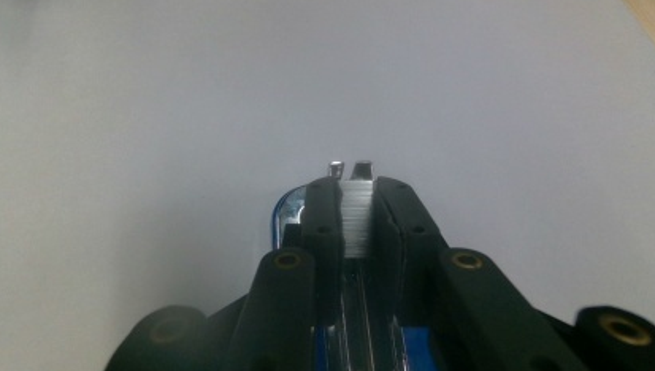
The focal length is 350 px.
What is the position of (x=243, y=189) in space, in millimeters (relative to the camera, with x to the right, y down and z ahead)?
(-37, 2, 153)

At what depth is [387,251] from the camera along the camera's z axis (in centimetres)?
8.3

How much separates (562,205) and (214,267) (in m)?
0.15

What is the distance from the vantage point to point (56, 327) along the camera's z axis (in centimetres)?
12.6

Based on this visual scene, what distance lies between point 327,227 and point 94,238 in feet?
0.38

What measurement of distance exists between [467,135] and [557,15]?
0.374ft

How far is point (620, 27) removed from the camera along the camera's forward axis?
20.7cm

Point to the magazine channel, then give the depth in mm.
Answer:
(362, 313), 91 mm

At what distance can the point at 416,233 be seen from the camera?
7.3 centimetres

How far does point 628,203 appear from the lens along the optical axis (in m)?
0.16

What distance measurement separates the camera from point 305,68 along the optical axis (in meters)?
0.18

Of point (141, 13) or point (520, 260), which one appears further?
point (141, 13)

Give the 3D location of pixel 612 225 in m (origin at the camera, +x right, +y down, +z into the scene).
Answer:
(0.127, 0.018, 0.153)

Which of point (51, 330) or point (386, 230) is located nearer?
point (386, 230)

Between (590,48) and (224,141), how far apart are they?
0.696 ft

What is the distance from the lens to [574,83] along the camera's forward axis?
0.19m

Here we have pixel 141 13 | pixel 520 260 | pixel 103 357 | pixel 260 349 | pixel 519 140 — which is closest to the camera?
pixel 260 349

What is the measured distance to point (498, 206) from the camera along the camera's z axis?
15.5 centimetres
